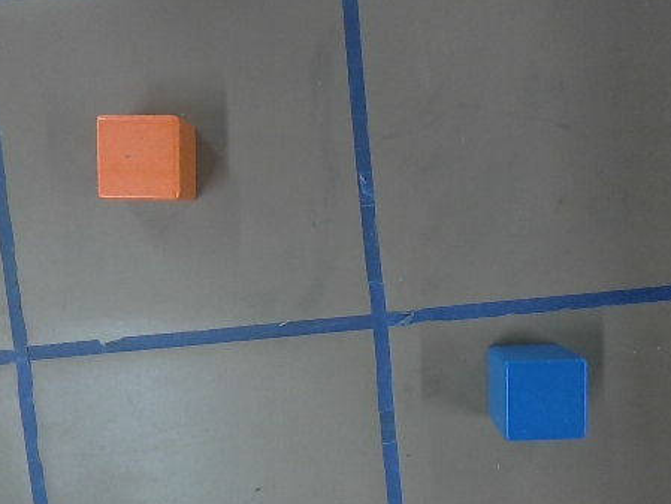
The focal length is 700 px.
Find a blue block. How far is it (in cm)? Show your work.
Position in the image: (535, 382)
Opposite edges: (489, 392), (586, 392)
Size in pixels = 586 - 489 = 97 px
True size ≈ 5.8 cm
Depth = focal length × true size / size in pixels = 700 × 5.8 / 97 = 41.9 cm
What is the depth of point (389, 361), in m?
0.465
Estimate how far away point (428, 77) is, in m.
0.444
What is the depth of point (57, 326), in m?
0.471
